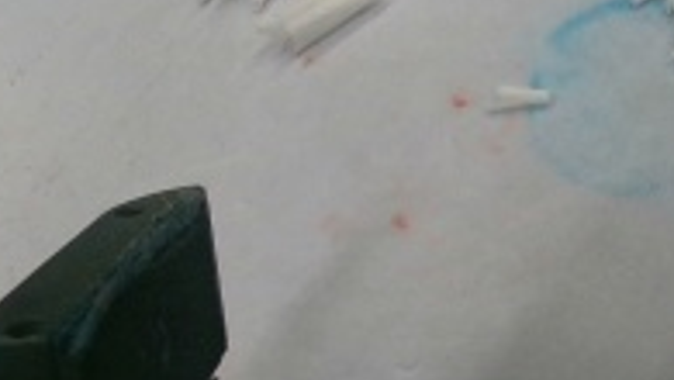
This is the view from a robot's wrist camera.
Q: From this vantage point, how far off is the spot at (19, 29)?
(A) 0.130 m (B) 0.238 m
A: (B) 0.238 m
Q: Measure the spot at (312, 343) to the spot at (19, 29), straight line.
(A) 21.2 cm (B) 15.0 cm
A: (B) 15.0 cm
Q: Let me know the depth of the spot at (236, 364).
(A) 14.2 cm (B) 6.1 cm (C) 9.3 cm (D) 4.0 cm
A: (A) 14.2 cm
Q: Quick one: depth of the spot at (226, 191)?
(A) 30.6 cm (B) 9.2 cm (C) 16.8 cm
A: (C) 16.8 cm
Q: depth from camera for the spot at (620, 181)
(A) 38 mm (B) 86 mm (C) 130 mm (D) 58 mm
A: (C) 130 mm
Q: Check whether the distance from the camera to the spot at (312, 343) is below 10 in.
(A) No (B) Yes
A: (B) Yes
